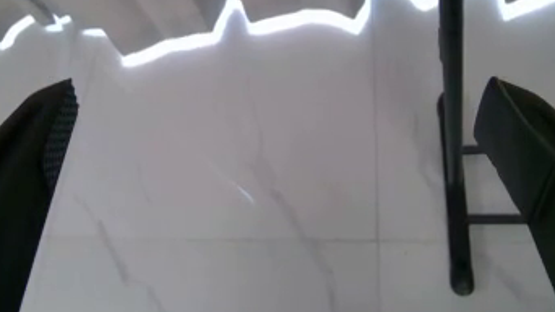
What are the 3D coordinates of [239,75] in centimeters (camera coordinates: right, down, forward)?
(-9.2, -19.3, 126.8)

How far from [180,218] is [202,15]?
1.615ft

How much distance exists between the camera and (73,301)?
3.870 ft

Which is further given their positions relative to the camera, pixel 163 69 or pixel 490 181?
pixel 163 69

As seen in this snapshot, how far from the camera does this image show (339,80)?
3.966 feet

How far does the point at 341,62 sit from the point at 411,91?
6.70 inches

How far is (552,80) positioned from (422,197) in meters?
0.363

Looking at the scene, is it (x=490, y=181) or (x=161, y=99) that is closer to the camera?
(x=490, y=181)

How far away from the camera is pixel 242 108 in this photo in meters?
1.241

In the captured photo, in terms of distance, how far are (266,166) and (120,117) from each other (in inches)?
16.14

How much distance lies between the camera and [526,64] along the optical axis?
1134 mm

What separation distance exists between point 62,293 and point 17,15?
83.2cm

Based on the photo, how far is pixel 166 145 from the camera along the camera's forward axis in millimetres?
1255

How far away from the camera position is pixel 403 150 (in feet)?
3.693

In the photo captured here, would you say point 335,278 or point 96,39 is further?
point 96,39

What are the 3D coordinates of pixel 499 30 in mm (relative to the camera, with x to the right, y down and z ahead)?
(481, -275, 1169)

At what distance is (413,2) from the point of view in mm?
1221

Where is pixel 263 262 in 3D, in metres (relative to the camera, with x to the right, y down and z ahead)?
(-0.030, 0.219, 1.113)

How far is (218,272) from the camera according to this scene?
1.128m

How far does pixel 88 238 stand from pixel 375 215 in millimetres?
655

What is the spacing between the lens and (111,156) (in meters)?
1.279
